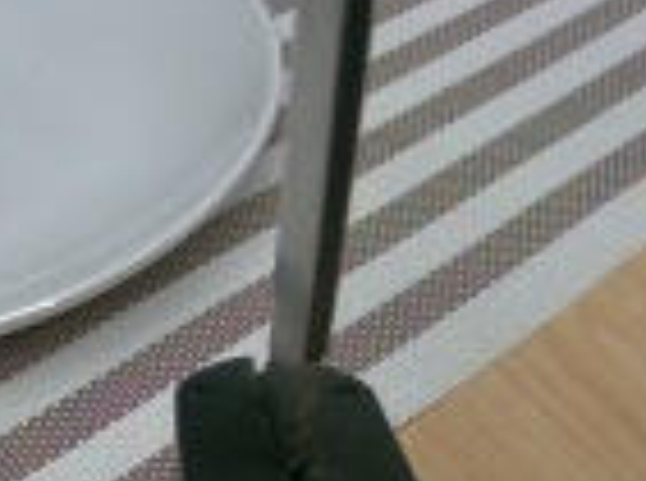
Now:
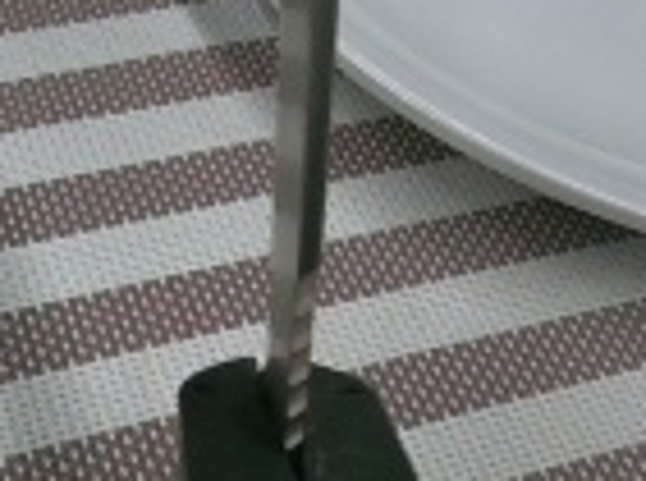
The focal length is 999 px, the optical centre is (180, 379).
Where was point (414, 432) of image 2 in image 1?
out of view
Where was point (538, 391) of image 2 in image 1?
out of view
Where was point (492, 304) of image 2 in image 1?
out of view
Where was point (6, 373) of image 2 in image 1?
out of view
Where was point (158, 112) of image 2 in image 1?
out of view
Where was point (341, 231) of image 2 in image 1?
out of view
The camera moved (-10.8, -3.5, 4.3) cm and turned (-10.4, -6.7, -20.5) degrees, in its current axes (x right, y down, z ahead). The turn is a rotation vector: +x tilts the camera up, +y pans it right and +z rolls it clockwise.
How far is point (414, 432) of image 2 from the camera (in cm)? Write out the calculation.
Same point in image 1: out of view, so can't triangulate
Depth by eye ≈ 14.3 cm
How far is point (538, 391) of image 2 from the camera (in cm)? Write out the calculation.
Same point in image 1: out of view, so can't triangulate
Depth by eye ≈ 14.8 cm
